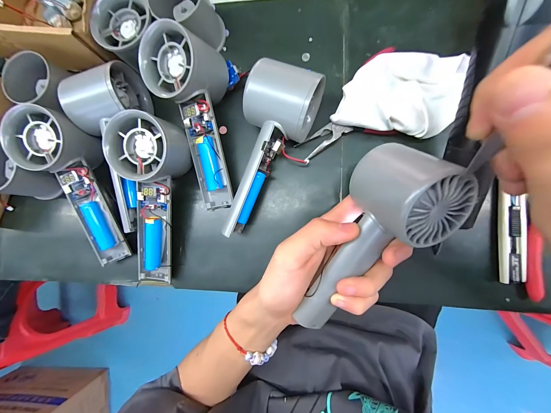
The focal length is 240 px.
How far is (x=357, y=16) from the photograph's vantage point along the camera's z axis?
235mm

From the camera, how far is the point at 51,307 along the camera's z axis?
1059 mm

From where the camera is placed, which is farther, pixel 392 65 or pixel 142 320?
pixel 142 320

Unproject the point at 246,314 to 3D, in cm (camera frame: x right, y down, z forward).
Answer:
(-2.6, 9.6, 20.8)

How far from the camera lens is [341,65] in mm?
236

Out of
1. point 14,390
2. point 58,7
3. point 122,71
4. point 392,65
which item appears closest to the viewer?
point 392,65

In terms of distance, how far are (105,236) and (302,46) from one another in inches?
10.99

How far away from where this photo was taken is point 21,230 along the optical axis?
27.4cm

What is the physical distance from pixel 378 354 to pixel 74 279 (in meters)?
0.388

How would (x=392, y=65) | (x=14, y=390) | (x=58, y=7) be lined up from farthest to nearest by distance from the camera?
(x=14, y=390) > (x=58, y=7) > (x=392, y=65)

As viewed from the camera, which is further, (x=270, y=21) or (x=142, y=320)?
(x=142, y=320)

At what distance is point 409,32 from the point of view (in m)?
0.226

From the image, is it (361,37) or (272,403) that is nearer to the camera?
(361,37)

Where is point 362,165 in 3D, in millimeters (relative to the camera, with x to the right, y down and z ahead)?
(64, -30, 175)

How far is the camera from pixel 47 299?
1.037 m

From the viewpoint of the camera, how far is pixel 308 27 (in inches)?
9.46

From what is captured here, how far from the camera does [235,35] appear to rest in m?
0.250

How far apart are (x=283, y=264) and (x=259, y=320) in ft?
0.240

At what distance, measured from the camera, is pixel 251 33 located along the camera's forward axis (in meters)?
0.248

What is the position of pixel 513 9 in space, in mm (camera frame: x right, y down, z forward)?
(139, -115, 138)

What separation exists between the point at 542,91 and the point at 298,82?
14.0 centimetres

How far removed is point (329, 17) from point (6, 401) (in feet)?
4.797

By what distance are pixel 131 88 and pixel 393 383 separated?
18.61 inches
